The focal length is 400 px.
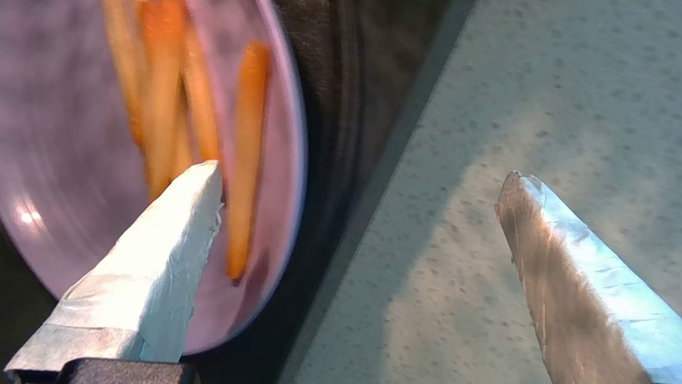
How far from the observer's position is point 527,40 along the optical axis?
0.516 feet

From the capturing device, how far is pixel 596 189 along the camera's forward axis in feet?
0.518

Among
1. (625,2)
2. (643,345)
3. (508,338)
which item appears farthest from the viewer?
(508,338)

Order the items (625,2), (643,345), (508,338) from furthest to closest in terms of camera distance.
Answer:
(508,338), (625,2), (643,345)

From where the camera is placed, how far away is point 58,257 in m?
0.204

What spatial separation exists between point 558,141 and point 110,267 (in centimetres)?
15.8

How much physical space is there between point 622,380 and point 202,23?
171 mm

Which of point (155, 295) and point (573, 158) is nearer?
point (155, 295)

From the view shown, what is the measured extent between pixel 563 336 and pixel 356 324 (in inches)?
5.56

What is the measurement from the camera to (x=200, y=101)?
16.3 centimetres

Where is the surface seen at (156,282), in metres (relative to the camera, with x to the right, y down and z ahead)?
(-0.037, 0.018, 0.078)

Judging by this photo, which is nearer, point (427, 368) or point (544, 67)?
point (544, 67)

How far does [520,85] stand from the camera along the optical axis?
16.1 centimetres

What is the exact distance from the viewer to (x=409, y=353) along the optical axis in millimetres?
208

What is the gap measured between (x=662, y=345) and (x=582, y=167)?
4.00 inches

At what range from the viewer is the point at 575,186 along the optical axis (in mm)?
161

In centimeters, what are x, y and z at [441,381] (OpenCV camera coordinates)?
(5.1, 9.6, 20.3)

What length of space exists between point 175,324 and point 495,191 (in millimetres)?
138

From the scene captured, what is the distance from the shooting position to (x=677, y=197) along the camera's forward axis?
14.8 centimetres

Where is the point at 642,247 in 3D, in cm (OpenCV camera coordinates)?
(11.4, 2.1, 15.5)

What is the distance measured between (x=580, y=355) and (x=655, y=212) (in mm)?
99

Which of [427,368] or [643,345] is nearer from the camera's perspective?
[643,345]

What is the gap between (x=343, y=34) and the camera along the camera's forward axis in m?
0.143
